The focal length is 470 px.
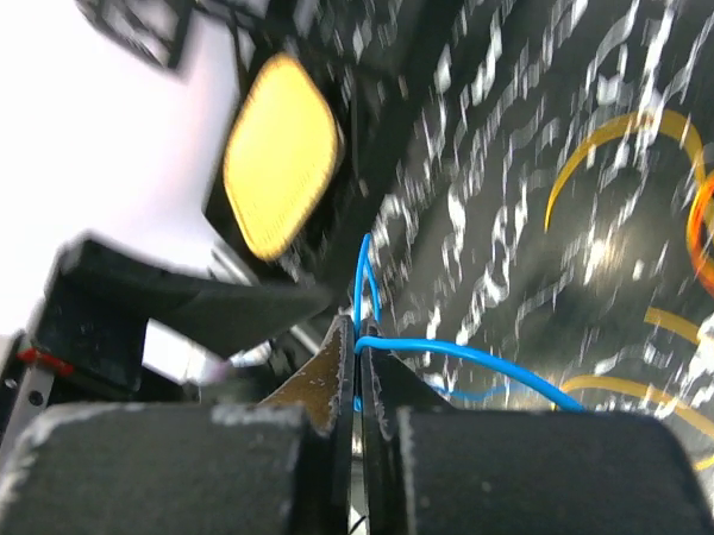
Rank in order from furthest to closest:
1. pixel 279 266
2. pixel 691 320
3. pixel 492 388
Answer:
pixel 279 266, pixel 492 388, pixel 691 320

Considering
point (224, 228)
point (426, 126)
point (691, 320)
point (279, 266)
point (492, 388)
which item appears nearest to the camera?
point (691, 320)

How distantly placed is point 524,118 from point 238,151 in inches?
14.85

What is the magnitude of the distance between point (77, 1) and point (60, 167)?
183mm

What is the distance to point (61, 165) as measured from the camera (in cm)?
54.9

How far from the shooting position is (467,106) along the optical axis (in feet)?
1.39

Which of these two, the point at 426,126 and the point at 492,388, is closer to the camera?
the point at 492,388

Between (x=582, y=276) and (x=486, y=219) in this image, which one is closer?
(x=582, y=276)

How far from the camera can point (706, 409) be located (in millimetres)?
291

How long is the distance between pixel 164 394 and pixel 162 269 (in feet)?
0.23

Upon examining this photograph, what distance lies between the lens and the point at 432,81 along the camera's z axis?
42.1 cm

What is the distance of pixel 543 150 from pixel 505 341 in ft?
0.53

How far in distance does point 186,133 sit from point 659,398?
1.943ft

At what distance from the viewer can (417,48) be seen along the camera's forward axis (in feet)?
1.28

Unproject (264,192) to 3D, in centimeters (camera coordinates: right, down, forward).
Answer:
(-11.3, -9.2, 57.1)

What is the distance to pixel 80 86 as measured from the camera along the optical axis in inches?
20.61

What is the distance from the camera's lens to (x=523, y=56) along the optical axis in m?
0.39

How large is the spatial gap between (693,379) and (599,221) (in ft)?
0.40

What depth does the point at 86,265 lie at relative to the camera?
20.0 centimetres

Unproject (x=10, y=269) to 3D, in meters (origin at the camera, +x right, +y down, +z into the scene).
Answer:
(-0.424, 0.002, 0.568)

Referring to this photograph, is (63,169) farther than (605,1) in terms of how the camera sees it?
Yes

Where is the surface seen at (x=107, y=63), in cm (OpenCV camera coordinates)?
(-28.4, -23.2, 52.9)

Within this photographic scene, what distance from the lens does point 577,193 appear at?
13.82 inches
